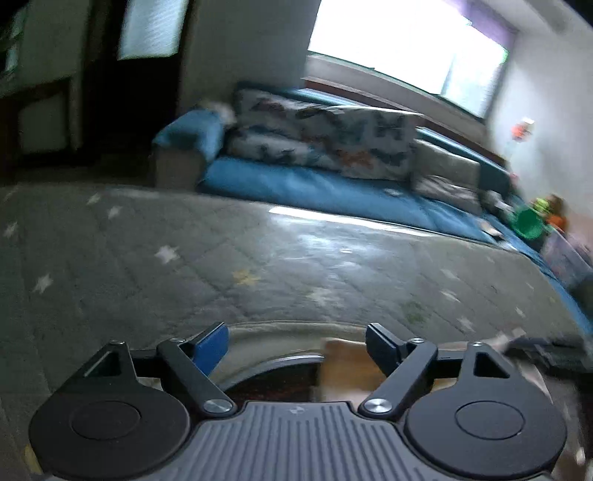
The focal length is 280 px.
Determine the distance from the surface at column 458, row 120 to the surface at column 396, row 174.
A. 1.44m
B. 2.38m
A.
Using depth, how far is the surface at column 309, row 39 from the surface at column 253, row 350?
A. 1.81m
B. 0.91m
A.
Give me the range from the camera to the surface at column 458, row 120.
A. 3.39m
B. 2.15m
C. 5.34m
B.
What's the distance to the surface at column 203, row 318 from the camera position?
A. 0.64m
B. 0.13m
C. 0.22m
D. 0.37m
C.
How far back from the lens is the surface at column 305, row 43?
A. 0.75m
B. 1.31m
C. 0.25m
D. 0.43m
B.
